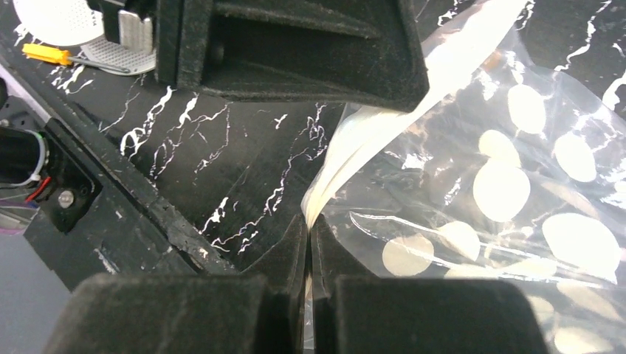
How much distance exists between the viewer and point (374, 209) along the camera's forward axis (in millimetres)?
262

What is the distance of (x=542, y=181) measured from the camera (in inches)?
8.69

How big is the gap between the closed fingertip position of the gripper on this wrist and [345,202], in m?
0.127

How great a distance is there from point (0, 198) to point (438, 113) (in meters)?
0.500

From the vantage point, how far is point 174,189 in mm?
319

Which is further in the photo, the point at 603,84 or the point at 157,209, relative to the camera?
the point at 157,209

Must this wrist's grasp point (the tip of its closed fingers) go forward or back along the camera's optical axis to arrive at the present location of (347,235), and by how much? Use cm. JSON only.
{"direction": "forward", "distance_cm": 11.8}

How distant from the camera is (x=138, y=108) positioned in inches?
13.54

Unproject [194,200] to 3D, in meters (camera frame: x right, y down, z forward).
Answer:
(-0.115, 0.020, 0.310)

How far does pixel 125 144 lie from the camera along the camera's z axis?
0.344 m

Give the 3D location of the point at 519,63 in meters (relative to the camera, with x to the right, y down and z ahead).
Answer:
(0.154, -0.088, 0.237)

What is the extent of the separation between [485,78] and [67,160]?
0.430 meters

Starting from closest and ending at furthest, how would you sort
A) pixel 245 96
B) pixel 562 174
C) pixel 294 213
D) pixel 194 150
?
1. pixel 245 96
2. pixel 562 174
3. pixel 294 213
4. pixel 194 150

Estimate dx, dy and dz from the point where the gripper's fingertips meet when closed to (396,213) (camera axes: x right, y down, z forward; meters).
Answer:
(0.068, 0.007, 0.106)

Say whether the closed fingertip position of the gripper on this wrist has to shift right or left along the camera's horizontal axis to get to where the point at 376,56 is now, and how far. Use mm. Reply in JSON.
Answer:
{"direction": "right", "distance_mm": 22}

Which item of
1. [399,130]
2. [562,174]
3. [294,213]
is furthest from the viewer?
[294,213]

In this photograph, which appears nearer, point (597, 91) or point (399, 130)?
point (399, 130)

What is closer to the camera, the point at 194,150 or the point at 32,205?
the point at 194,150

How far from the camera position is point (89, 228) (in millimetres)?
347

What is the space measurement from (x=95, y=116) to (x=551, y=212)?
1.465ft

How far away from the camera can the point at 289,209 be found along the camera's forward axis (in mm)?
280

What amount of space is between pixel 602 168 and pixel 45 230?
53.1 centimetres

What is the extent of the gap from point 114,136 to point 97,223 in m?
0.097

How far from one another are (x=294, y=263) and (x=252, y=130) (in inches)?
8.91

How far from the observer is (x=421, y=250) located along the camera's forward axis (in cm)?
24.6

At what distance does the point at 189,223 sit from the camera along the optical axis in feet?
1.019

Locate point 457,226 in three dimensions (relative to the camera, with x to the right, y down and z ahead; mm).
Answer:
(107, 35, 238)
